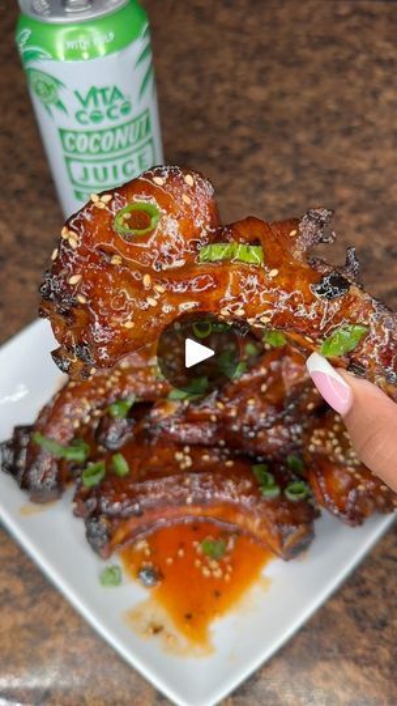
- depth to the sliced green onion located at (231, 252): 44 cm
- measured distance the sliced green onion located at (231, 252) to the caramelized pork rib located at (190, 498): 13 cm
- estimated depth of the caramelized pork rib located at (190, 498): 52 cm
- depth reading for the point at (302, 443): 54 cm
